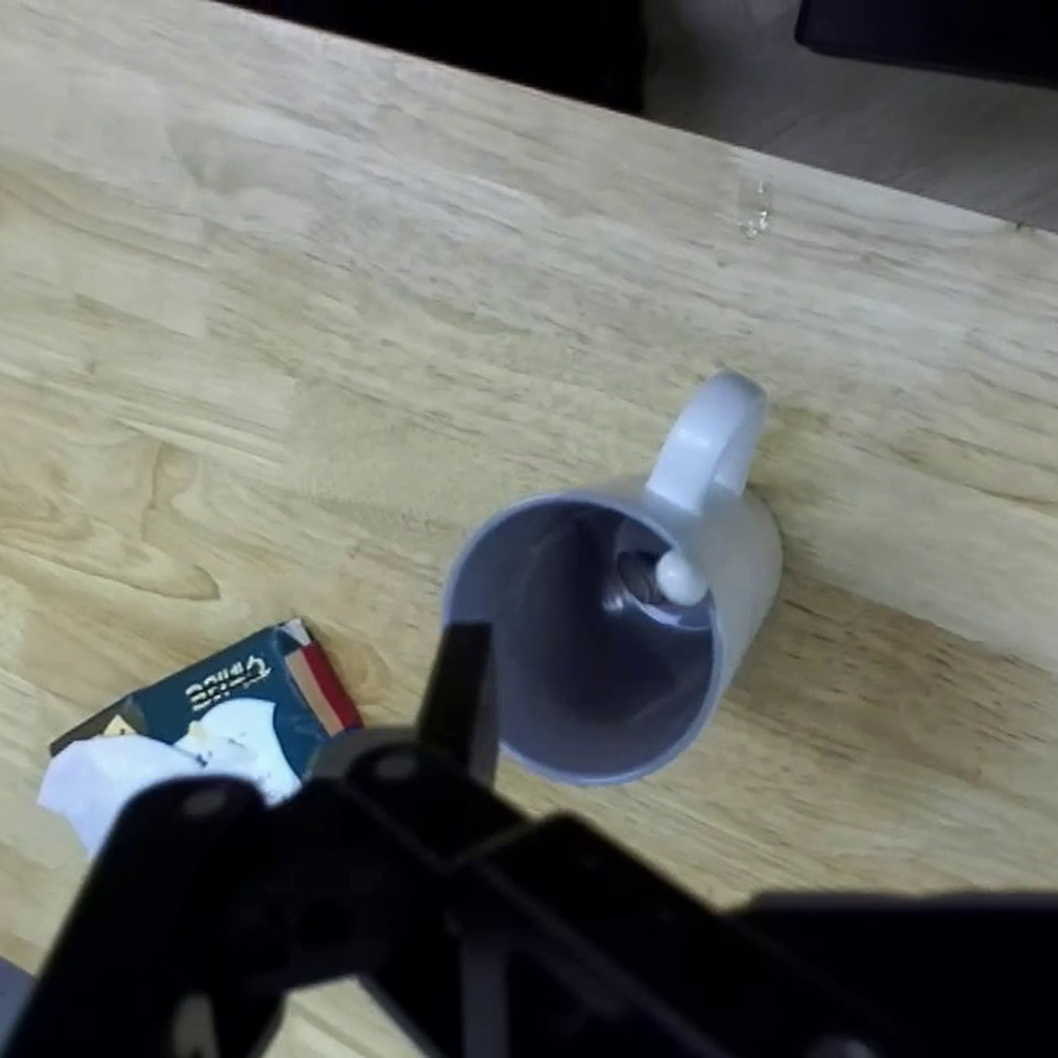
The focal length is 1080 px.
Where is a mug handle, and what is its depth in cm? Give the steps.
Location: (706, 457)
Opposite edges: (684, 509), (744, 377)
Size in pixels = sqrt((744 - 684)**2 + (509 - 377)**2) = 145 px
True size ~ 4.2 cm
Distance from the camera = focal length * true size / size in pixels = 1080 * 4.2 / 145 = 31.3 cm
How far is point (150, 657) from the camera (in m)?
0.531
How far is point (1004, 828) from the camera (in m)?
0.393
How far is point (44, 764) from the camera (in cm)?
57.3
